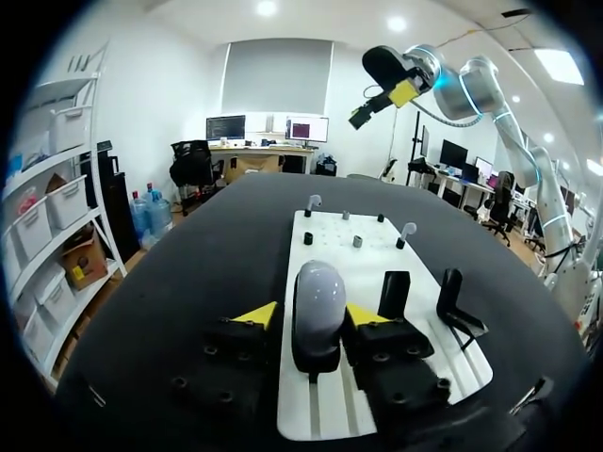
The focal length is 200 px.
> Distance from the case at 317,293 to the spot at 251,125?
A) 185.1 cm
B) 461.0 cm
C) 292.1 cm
C
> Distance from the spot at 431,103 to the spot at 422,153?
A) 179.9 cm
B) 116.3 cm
B
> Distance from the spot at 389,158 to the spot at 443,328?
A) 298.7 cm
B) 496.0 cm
A
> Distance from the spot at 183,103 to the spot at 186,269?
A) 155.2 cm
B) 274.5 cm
B
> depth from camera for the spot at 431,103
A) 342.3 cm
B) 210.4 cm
B
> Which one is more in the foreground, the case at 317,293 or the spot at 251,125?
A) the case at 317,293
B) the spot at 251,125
A
